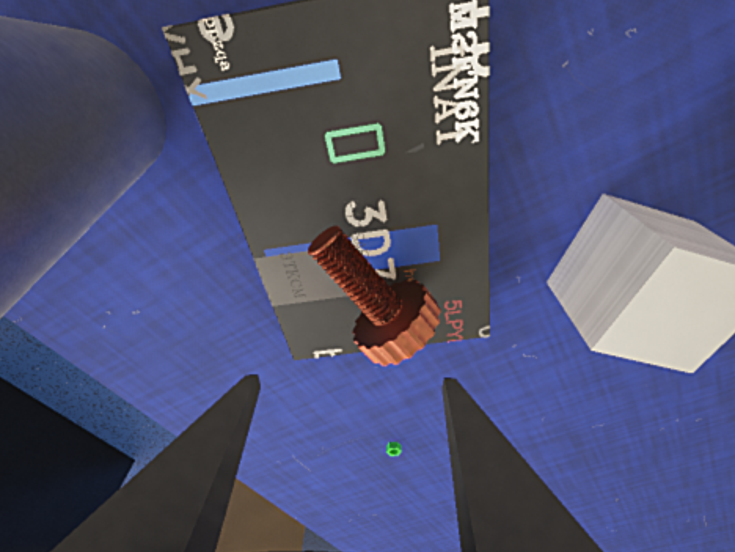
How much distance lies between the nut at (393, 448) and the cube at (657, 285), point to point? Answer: 205 mm.
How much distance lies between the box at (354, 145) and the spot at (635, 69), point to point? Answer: 115 mm.
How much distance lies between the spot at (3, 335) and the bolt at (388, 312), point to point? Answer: 1393 mm.
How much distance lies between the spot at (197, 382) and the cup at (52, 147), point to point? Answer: 187 mm.
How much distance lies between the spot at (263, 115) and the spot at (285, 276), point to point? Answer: 69 mm.
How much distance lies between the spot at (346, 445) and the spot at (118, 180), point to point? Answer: 232 mm.
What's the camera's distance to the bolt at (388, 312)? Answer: 156 mm.
